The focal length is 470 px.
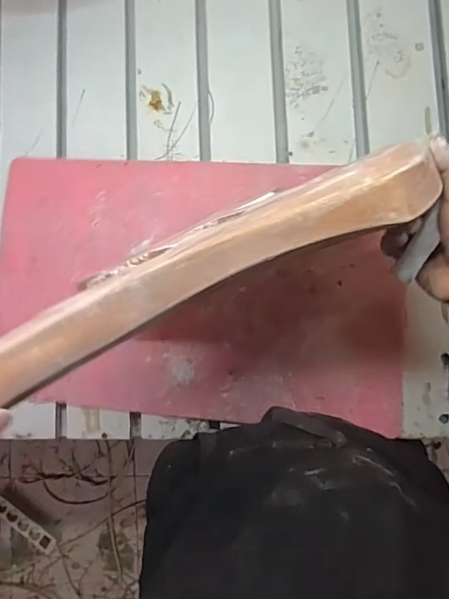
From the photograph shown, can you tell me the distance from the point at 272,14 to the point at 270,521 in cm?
63.1

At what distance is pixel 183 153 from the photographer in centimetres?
64.2

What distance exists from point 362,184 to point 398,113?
1.209 feet

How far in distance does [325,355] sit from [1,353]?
41.6 centimetres

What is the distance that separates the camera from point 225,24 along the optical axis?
2.130 feet

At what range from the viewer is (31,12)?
26.42 inches

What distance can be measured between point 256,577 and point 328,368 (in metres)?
0.333

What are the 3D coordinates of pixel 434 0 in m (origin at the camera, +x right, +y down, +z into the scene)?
(0.273, -0.394, 0.623)

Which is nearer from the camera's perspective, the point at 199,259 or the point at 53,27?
the point at 199,259

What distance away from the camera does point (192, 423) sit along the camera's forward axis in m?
0.614

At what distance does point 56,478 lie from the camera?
1417mm

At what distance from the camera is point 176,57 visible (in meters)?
0.651

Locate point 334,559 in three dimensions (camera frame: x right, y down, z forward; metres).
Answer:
(0.067, 0.161, 0.308)

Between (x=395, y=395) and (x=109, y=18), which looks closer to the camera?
(x=395, y=395)

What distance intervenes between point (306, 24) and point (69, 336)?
56.6cm

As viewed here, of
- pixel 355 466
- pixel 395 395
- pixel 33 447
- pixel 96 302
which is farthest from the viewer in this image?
pixel 33 447

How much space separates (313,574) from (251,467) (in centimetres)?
14.8

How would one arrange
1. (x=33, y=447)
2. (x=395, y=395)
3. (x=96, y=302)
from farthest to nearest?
(x=33, y=447) > (x=395, y=395) > (x=96, y=302)

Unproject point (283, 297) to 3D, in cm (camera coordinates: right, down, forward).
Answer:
(7.3, -0.4, 60.6)

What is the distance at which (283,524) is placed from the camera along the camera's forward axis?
345 millimetres

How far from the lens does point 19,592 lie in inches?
55.12

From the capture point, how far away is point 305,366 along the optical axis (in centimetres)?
60.4

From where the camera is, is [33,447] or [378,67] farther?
[33,447]
